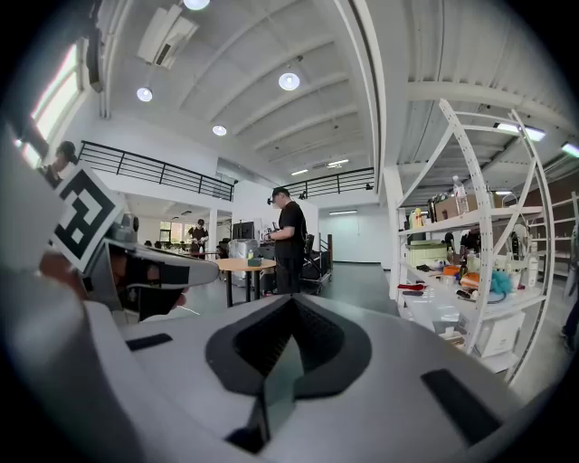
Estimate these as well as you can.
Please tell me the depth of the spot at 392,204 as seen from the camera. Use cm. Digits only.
194.4
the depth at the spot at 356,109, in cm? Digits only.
362.1
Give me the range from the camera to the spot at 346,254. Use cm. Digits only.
541.7
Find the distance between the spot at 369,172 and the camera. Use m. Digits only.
4.530
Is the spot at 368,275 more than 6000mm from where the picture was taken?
nope
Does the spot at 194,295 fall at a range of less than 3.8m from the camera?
yep
